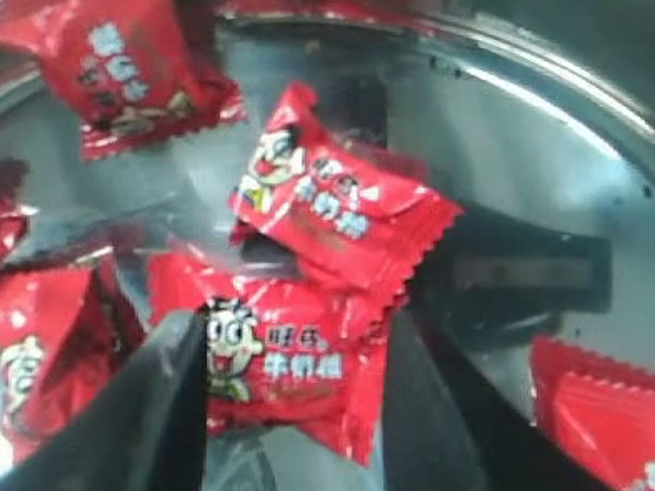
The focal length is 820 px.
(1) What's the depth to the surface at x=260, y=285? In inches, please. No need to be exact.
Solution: Looks like 5 inches.
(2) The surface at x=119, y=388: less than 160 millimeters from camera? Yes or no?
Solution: Yes
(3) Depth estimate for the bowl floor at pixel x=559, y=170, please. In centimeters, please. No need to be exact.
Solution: 14 centimeters from the camera.
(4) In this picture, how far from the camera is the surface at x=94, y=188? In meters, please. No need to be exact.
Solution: About 0.14 meters from the camera.
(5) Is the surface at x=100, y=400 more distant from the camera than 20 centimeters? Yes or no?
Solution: No
